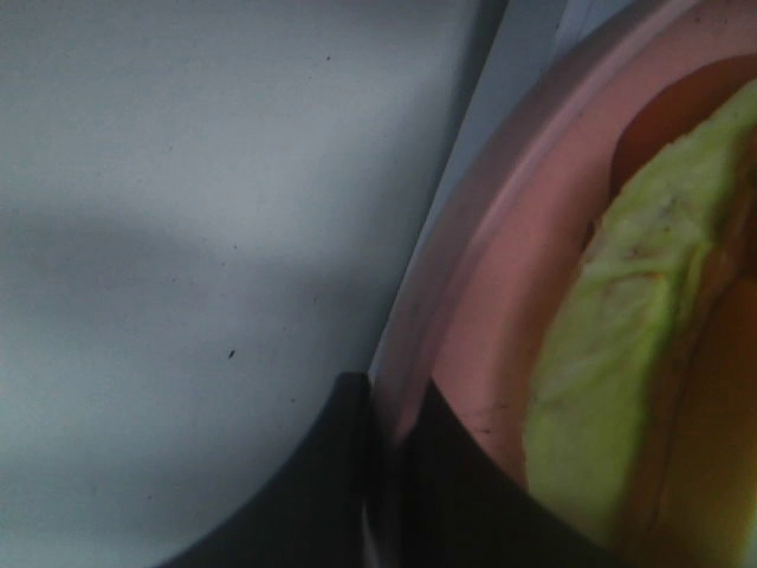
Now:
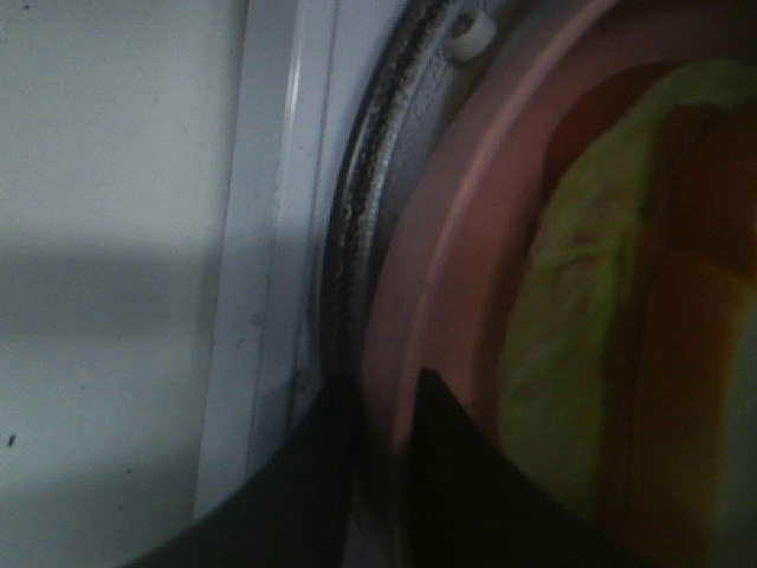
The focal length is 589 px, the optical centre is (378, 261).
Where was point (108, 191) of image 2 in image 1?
[336, 195]
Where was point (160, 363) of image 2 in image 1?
[332, 328]
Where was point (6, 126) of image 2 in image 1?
[291, 137]
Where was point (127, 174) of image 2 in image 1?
[351, 186]
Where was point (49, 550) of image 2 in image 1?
[226, 444]
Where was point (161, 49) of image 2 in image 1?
[397, 103]
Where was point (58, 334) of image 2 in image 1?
[279, 288]
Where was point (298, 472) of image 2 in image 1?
on the gripper
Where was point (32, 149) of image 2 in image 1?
[301, 156]
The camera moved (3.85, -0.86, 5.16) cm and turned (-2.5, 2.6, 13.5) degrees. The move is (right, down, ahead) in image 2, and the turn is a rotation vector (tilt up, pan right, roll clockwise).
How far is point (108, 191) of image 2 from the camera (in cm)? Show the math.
Match in image 1: (336, 195)
Lens distortion: small
Corrected for the turn = (336, 195) rotated by (2.5, -2.6, -13.5) degrees = (292, 184)
Disparity in x = 292 − 108 = 184 px
Pixels from centre = 292 − 378 = -86 px
Depth = (focal length × move right − pixels from centre × move ahead) ÷ disparity = (589 × 3.85 − (-86) × 5.16) ÷ 184 = (2267.65 − (-443.76)) ÷ 184 = 2711.41 ÷ 184 = 14.7 cm
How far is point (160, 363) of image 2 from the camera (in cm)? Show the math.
Match in image 1: (332, 328)
Lens distortion: small
Corrected for the turn = (332, 328) rotated by (2.5, -2.6, -13.5) degrees = (319, 315)
Disparity in x = 319 − 160 = 159 px
Pixels from centre = 319 − 378 = -59 px
Depth = (focal length × move right − pixels from centre × move ahead) ÷ disparity = (589 × 3.85 − (-59) × 5.16) ÷ 159 = (2267.65 − (-304.44)) ÷ 159 = 2572.09 ÷ 159 = 16.2 cm
